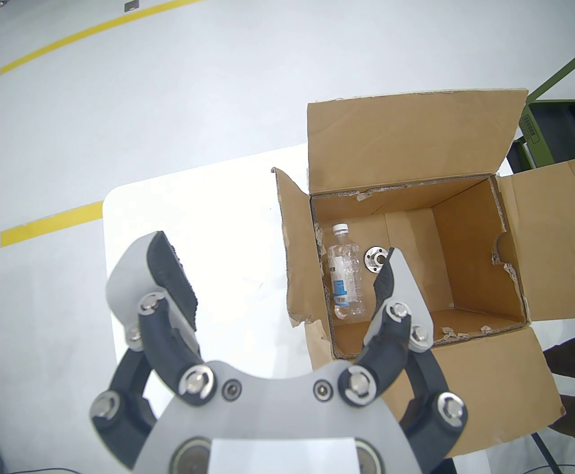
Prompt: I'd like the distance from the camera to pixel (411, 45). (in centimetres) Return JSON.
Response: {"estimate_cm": 129.7}

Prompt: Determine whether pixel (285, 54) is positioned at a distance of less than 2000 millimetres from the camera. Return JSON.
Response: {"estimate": true}

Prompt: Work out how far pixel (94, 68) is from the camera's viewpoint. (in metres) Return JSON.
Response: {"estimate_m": 1.303}

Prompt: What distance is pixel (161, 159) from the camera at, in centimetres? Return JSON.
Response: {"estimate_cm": 119.2}

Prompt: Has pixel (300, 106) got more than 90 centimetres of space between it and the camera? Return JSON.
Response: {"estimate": true}

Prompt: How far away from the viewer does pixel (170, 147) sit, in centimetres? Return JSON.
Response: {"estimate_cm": 120.3}

